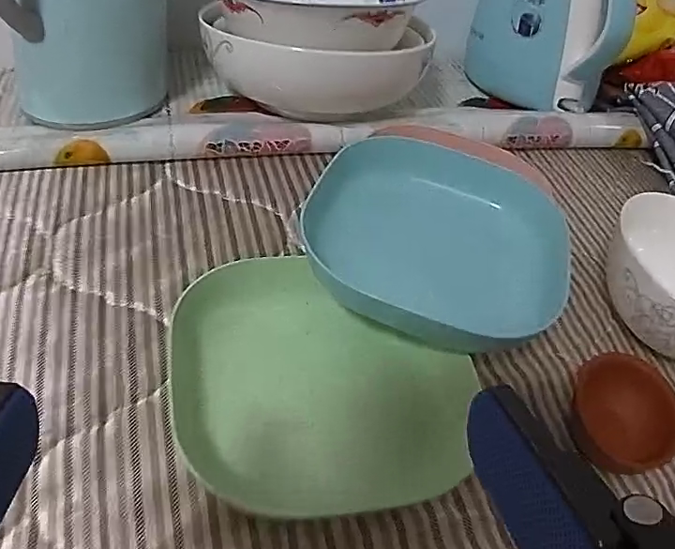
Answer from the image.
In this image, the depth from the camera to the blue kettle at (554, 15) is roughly 46.2 centimetres.
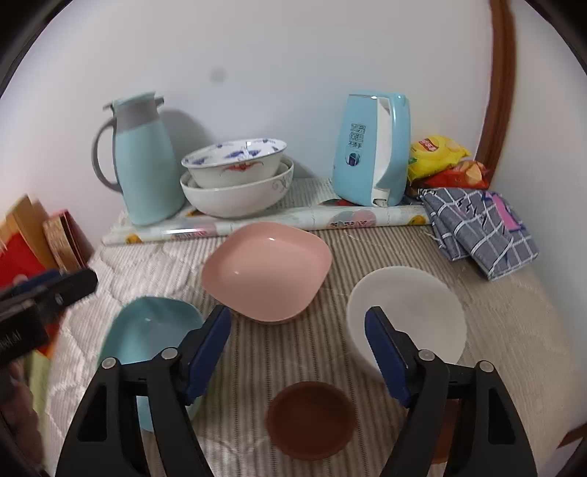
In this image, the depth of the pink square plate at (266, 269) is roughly 29.5 centimetres.
